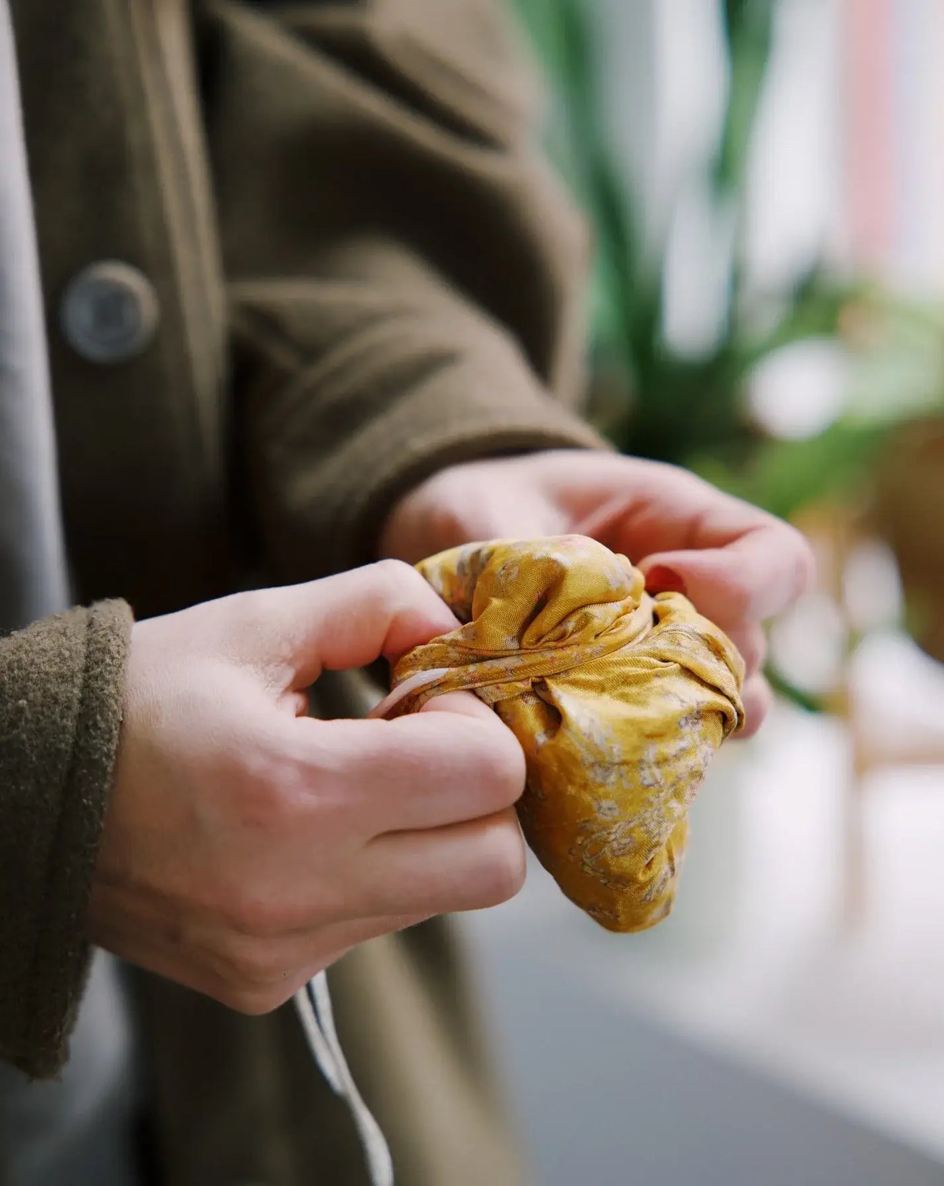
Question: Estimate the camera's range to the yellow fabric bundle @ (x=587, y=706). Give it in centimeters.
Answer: 36.6 centimeters

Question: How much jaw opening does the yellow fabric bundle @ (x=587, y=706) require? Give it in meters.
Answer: 0.082 meters

